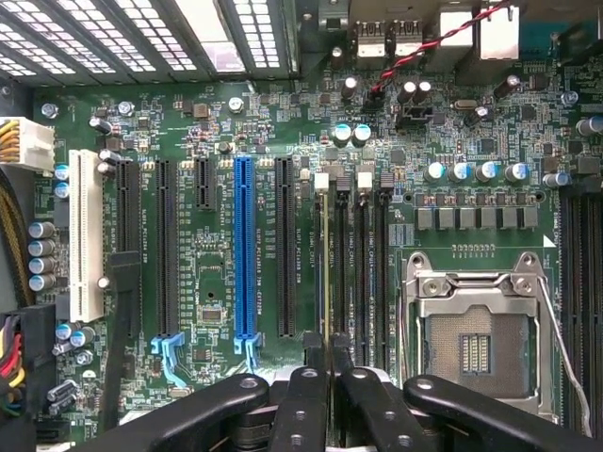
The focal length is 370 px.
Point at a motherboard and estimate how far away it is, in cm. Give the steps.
Location: (287, 209)
Edge pixels: (56, 260), (562, 238)
Span in the image = √((562 − 56)² + (260 − 238)²) = 506 px
Real span ≈ 26.4 cm
Depth = focal length × real span ÷ span in the image = 370 × 26.4 ÷ 506 = 19.3 cm
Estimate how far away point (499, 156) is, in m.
0.188
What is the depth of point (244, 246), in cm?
18.6
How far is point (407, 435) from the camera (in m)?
0.075
